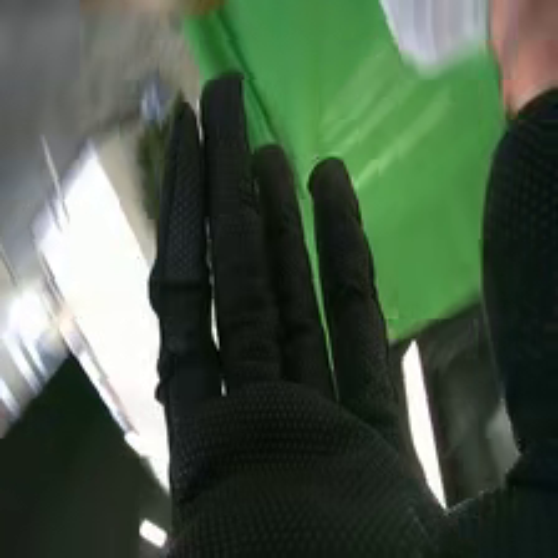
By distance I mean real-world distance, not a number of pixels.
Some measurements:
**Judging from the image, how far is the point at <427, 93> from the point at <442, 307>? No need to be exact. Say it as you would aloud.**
Two feet

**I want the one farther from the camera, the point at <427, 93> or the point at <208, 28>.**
The point at <208, 28>

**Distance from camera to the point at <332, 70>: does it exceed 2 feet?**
Yes

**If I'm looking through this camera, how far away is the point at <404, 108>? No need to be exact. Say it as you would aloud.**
Four feet

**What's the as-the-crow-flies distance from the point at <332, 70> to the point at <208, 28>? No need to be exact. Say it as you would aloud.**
Two feet

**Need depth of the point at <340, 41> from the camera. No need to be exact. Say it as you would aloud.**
Four feet

